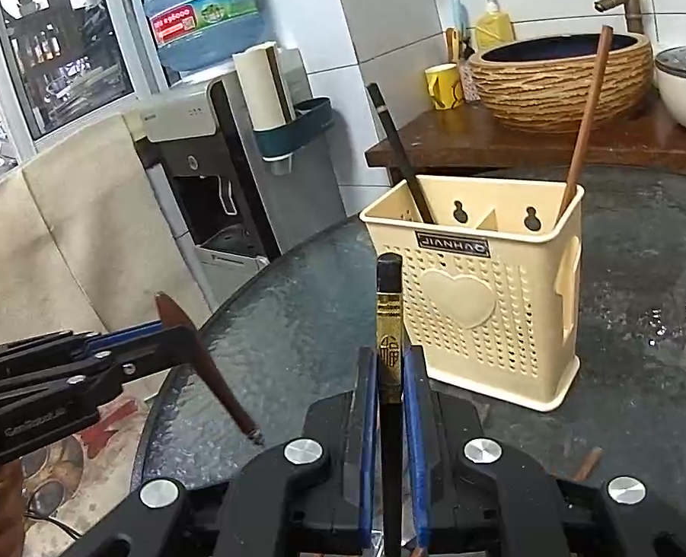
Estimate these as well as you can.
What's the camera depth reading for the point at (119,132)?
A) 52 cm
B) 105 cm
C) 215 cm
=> B
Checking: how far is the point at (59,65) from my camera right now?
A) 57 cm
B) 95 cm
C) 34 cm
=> B
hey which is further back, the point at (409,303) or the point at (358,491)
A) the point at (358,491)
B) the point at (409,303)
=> B
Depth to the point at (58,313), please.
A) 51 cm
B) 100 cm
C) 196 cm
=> B
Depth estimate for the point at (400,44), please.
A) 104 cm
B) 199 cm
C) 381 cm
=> A
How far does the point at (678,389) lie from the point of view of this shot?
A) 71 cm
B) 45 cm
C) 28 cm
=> C
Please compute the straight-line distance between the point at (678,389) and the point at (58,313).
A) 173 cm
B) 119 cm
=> B
